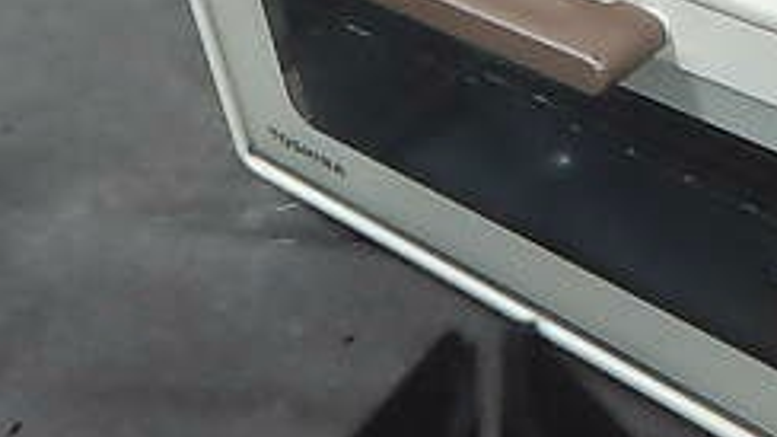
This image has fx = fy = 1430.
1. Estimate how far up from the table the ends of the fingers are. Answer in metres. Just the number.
0.313
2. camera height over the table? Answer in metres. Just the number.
0.411
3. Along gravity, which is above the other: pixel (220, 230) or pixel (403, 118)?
pixel (403, 118)
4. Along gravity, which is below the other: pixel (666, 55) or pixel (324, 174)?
pixel (324, 174)
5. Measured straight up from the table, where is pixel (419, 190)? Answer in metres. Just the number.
0.055
